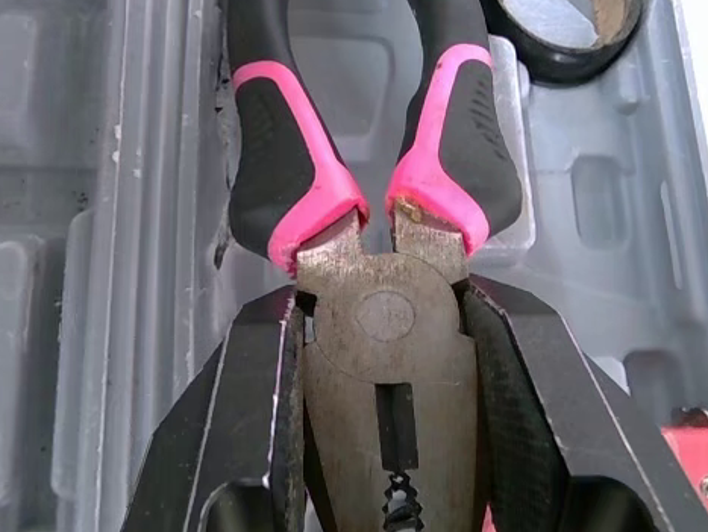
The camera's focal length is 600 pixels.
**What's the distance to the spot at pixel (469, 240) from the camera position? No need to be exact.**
4 inches, roughly.

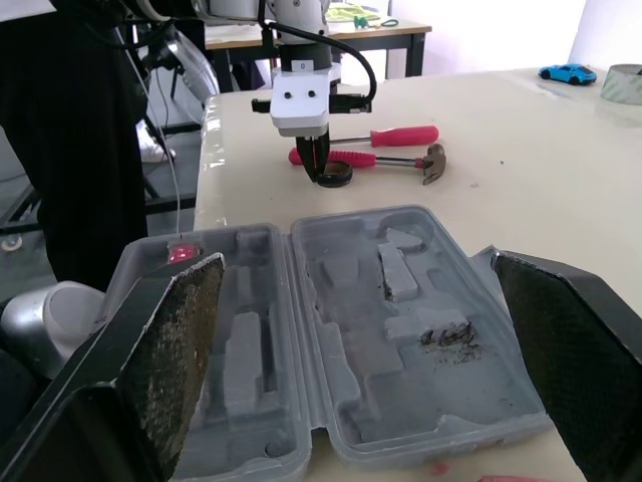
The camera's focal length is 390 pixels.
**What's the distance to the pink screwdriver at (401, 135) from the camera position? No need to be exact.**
18 inches, roughly.

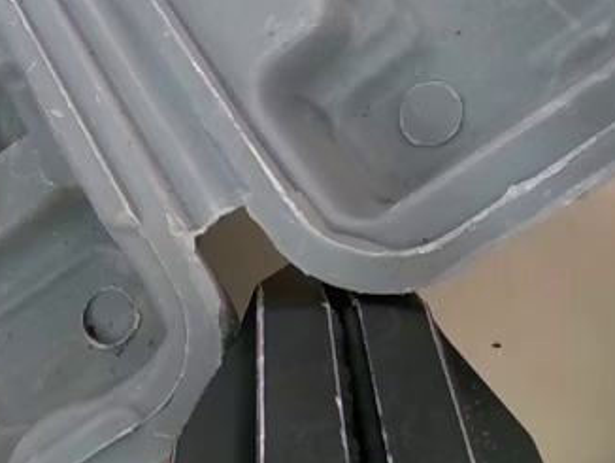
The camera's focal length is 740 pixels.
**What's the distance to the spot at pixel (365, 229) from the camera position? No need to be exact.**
3 inches, roughly.

